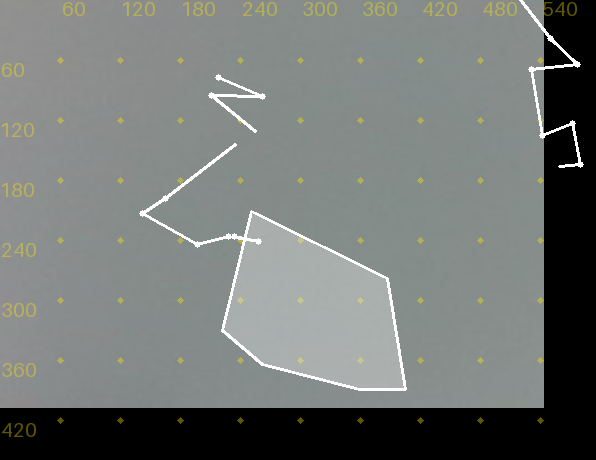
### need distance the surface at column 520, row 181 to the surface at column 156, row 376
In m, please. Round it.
~0.23 meters

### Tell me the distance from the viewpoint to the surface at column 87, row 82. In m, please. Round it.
~0.62 meters

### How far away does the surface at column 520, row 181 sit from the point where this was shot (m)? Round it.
~0.60 meters

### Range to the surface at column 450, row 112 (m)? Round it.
~0.59 meters

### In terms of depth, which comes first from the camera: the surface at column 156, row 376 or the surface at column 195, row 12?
The surface at column 195, row 12

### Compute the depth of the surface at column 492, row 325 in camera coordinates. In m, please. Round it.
~0.64 meters

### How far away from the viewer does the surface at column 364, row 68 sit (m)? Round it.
~0.59 meters

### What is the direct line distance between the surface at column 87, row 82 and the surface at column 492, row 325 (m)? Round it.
~0.24 meters

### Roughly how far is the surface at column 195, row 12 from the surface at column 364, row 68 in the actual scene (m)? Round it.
~0.08 meters

